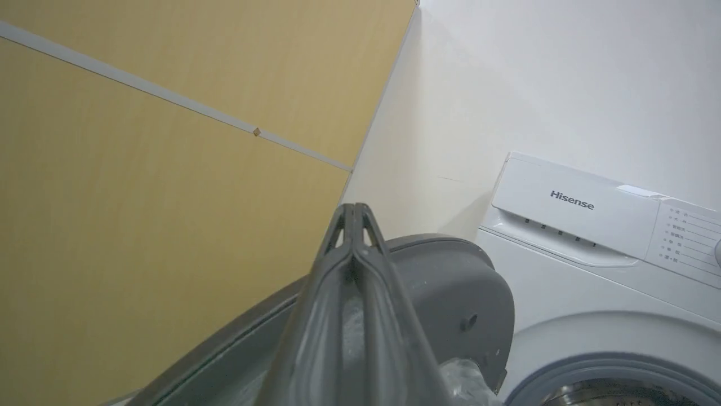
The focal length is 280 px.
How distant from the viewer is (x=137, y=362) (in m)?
0.642

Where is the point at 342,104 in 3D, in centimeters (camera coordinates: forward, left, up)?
(93.9, 4.8, 31.1)

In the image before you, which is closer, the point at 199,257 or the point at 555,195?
the point at 555,195

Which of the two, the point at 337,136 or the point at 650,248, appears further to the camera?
the point at 337,136

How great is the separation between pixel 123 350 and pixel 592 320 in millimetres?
908

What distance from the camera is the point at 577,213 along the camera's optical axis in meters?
0.381

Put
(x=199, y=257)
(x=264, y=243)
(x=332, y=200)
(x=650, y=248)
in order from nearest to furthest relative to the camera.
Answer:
1. (x=650, y=248)
2. (x=199, y=257)
3. (x=264, y=243)
4. (x=332, y=200)

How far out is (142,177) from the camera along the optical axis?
0.529 m

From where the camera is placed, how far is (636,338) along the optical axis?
0.344 meters

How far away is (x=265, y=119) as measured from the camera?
2.340 feet

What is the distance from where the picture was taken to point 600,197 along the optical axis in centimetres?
37.3

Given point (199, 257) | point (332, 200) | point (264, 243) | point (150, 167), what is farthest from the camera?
point (332, 200)

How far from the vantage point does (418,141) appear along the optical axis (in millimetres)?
1008

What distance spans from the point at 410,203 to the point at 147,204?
2.514 ft

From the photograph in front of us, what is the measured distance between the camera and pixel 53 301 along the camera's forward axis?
0.471 m

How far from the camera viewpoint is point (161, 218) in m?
0.582

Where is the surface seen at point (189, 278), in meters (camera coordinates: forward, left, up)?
(0.683, 0.416, -0.209)

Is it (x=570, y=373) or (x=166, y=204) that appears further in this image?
(x=166, y=204)

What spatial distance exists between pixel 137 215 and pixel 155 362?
415 millimetres

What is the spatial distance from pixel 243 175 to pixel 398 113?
0.630 m

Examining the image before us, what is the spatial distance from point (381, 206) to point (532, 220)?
0.670 metres

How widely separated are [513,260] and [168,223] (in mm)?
674

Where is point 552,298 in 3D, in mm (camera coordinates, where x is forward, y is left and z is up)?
(380, -278, -146)
